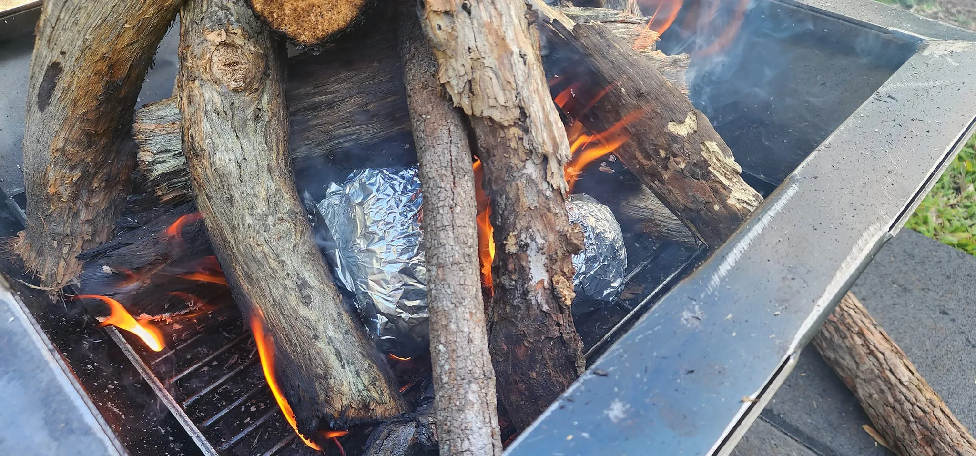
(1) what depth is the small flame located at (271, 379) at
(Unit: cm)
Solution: Close to 39.4 centimeters.
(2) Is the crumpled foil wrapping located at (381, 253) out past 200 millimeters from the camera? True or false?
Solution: true
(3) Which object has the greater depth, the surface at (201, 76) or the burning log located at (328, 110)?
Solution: The burning log located at (328, 110), by depth.
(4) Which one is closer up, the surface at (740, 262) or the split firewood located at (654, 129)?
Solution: The surface at (740, 262).
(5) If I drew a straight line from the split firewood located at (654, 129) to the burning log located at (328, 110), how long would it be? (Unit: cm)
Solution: It comes to 21.8 centimeters.
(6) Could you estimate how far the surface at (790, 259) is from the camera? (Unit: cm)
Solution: Estimated at 33.1 centimeters.
